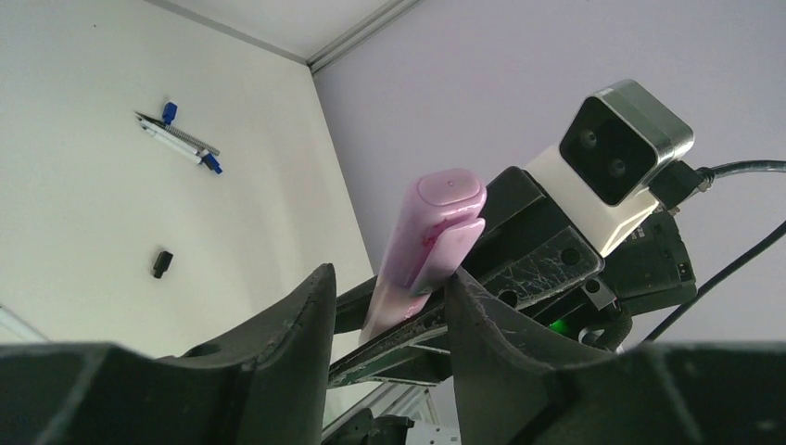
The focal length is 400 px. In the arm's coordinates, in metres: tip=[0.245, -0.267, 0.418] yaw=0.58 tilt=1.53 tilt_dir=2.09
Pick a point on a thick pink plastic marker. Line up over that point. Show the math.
Thick pink plastic marker: at (440, 226)
Going straight down, the gripper lands at: (7, 404)
Gap right in the picture ≈ -0.030 m, after correcting for the viewing angle (in raw pixels, the point is right of the landing spot)
Gap up in the picture ≈ -0.013 m, after correcting for the viewing angle (in raw pixels, the point is above the landing spot)
Picture right, in the arm's axes = (cos(yaw), sin(yaw)) = (cos(0.58), sin(0.58)) = (0.836, 0.548)
Picture up, in the arm's axes = (-sin(yaw), cos(yaw)) = (-0.548, 0.836)
Move = gap right * picture right + gap up * picture up = -0.030 * (0.836, 0.548) + (-0.013) * (-0.548, 0.836) = (-0.018, -0.027) m
New position = tip + move = (0.245, -0.267) + (-0.018, -0.027) = (0.227, -0.294) m
Distance to move = sqrt((-0.018)^2 + (-0.027)^2) = 0.032 m
Lined up before the move (within 0.02 m)? 0.032 >= 0.02, so no
